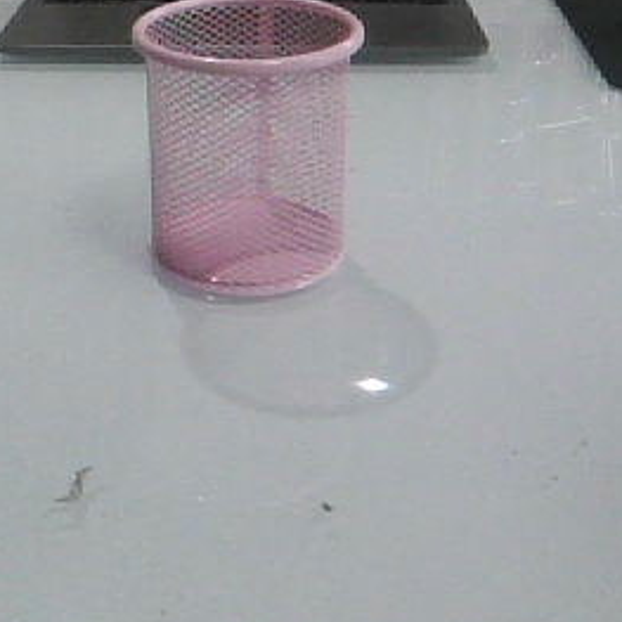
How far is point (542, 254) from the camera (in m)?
0.49
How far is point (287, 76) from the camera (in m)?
0.42
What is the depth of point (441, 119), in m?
0.63
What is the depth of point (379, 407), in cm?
39.5
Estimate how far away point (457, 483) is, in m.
0.36
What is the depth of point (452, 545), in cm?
33.5
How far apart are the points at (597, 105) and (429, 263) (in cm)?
21.7
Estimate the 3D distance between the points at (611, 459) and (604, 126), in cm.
28.5
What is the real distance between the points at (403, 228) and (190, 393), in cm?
15.2
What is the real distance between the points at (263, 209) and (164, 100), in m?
0.06
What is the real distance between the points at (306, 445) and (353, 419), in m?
0.02
